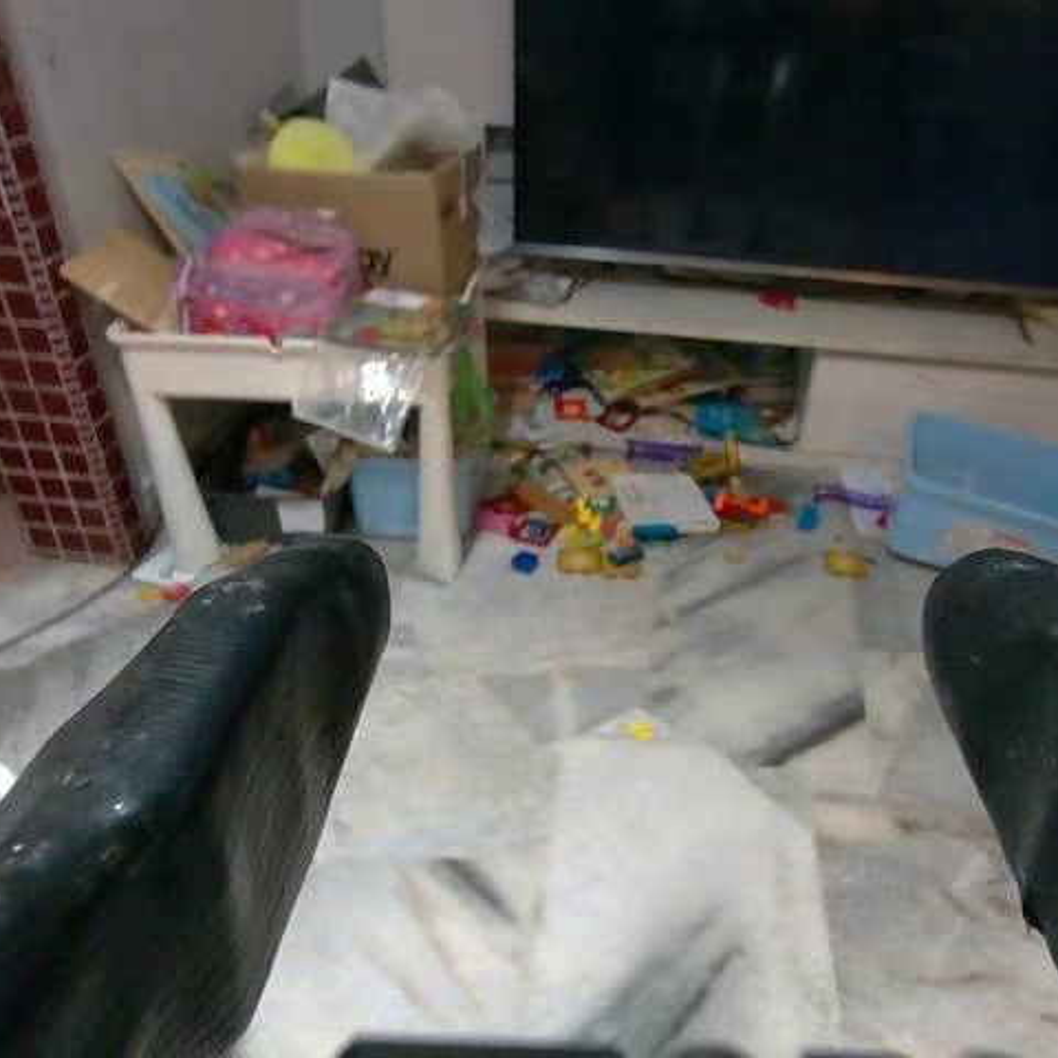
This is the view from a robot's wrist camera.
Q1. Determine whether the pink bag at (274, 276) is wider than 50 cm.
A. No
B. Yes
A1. A

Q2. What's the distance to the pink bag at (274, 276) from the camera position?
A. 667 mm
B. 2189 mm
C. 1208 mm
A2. C

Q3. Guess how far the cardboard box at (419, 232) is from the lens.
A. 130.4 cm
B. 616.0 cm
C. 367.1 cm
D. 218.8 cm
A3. A

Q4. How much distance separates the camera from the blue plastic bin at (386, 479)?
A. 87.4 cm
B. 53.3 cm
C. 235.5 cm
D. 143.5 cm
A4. D

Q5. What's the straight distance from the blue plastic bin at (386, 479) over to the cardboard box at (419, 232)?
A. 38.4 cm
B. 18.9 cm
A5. A

